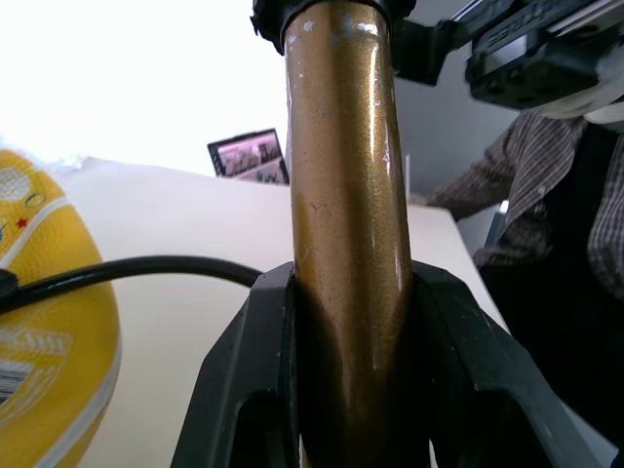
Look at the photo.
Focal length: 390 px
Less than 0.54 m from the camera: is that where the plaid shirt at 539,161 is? No.
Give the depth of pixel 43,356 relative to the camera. 13.2 cm.
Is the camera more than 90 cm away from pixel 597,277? No.
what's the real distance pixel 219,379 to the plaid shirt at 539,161 79.5 cm.
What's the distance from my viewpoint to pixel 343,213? 7.6 cm.
